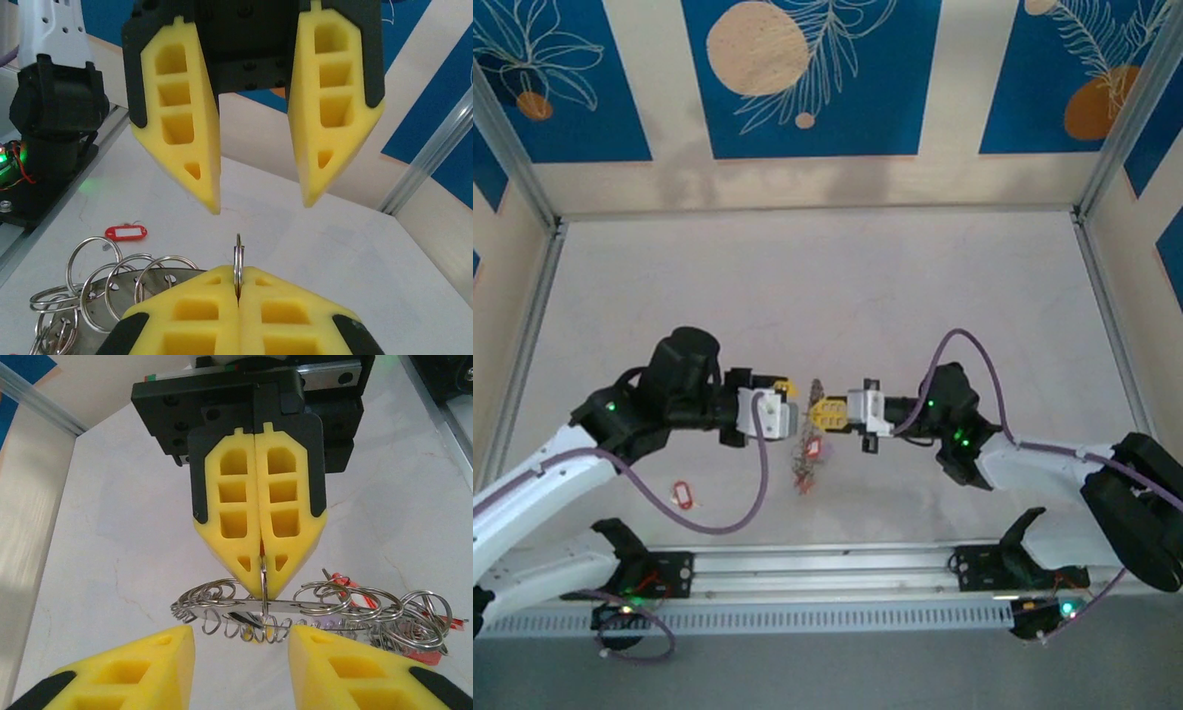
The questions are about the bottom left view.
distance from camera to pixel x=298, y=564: 11 cm
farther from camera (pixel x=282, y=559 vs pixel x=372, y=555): Pixel x=372, y=555
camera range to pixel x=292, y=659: 9 cm
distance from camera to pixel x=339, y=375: 12 cm
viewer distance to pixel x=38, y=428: 71 cm
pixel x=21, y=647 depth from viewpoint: 55 cm
